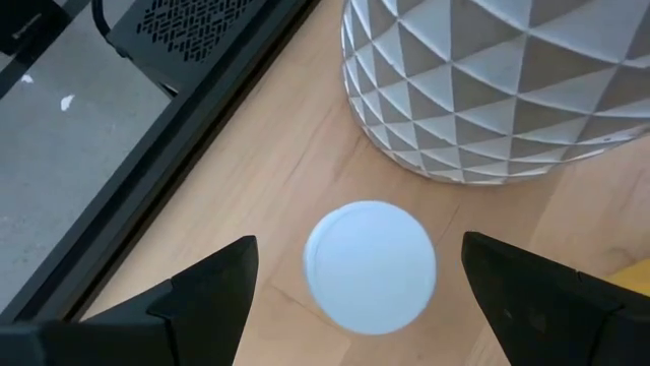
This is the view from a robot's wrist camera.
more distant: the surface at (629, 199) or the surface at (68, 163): The surface at (68, 163)
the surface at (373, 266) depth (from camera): 9 centimetres
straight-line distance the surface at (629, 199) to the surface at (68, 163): 133 centimetres
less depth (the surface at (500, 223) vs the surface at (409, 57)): The surface at (409, 57)
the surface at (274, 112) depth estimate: 17 centimetres
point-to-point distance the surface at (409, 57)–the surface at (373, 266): 6 centimetres
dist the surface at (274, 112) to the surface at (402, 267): 12 centimetres
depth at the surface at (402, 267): 9 centimetres
